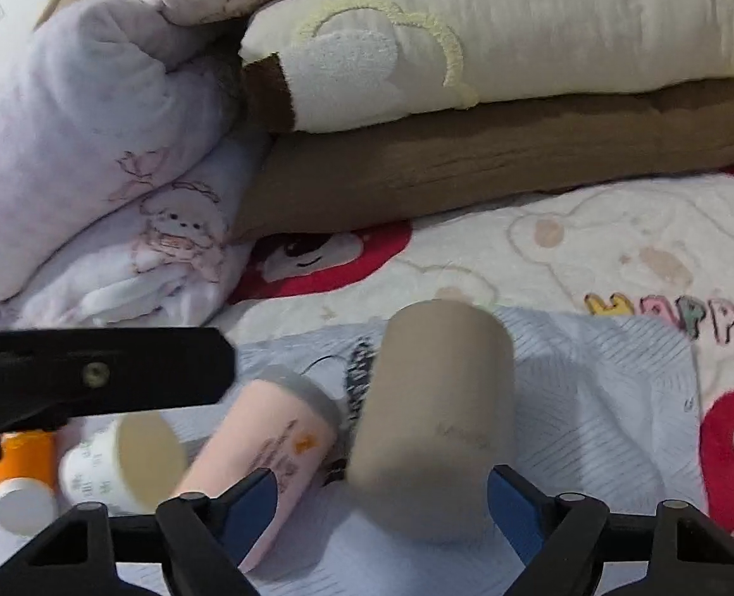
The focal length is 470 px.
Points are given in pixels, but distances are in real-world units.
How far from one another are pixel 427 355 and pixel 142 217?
0.322 m

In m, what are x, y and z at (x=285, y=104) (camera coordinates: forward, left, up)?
(0.389, 0.072, 0.173)

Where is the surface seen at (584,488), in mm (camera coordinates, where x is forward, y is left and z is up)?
(211, -113, -96)

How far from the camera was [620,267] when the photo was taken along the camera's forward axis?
0.341 metres

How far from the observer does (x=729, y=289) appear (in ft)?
0.949

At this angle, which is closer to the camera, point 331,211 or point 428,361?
point 428,361

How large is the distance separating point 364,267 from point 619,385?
25.8 centimetres

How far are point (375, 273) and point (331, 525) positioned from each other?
24.5 centimetres

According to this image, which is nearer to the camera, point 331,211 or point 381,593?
point 381,593

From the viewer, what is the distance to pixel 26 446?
315 millimetres

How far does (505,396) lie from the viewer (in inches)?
8.29

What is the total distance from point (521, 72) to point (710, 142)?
0.205m

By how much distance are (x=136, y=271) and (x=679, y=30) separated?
1.710 ft

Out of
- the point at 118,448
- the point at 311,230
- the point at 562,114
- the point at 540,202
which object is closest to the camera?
the point at 118,448

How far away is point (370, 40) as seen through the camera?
343mm

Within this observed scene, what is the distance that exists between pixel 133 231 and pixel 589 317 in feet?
1.286

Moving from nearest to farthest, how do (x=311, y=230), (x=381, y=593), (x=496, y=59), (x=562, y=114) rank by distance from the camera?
(x=381, y=593) < (x=496, y=59) < (x=562, y=114) < (x=311, y=230)

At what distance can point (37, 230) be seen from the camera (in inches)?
14.44

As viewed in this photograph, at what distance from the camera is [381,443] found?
0.667 ft

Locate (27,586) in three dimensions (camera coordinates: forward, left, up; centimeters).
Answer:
(4.7, 5.3, -4.1)

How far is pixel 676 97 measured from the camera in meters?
0.354

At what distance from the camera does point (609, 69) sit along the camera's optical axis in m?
0.340

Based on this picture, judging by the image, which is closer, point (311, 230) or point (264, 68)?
point (264, 68)
